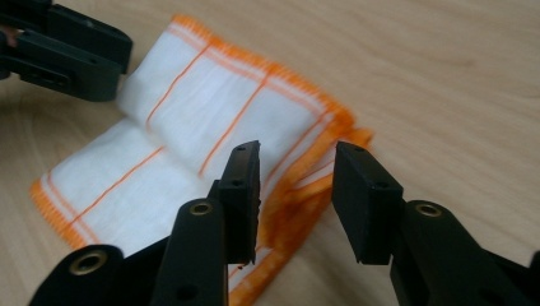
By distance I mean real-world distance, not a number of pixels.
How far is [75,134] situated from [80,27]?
71mm

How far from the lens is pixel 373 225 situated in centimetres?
7.0

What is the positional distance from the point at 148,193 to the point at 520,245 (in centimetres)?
17.8

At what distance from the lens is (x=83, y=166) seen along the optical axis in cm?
15.0

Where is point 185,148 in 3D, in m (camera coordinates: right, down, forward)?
(-0.043, -0.002, 0.140)

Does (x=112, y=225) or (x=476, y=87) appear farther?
(x=476, y=87)

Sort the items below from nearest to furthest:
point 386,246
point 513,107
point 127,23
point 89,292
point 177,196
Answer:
point 89,292
point 386,246
point 177,196
point 513,107
point 127,23

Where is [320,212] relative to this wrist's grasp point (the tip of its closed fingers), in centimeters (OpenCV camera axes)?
(1.6, 2.3, 2.4)

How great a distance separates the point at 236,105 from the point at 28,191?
0.451 feet

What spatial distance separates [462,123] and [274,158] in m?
0.12

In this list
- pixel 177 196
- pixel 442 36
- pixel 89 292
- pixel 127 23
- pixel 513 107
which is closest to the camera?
pixel 89 292

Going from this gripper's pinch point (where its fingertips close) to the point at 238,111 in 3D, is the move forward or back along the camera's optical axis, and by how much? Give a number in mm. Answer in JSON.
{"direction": "forward", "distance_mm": 22}

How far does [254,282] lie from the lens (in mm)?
122

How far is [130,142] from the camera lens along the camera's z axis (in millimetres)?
159

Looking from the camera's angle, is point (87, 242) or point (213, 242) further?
point (87, 242)

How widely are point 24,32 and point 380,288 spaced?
0.19 m

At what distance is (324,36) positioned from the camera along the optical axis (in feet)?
0.69

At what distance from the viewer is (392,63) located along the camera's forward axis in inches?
7.40

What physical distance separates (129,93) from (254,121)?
3.42 inches

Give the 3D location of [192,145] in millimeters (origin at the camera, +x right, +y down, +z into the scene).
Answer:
(-38, -3, 136)

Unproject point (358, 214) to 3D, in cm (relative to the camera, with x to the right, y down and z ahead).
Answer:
(2.4, 1.7, 7.5)

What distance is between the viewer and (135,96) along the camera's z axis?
162mm

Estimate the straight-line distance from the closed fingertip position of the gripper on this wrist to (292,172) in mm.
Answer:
7

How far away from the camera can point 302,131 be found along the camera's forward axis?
0.398ft

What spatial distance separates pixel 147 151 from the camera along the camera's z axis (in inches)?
6.10

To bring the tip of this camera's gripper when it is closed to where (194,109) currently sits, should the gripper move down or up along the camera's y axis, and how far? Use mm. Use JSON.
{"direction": "up", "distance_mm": 30}

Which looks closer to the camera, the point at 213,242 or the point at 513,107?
the point at 213,242
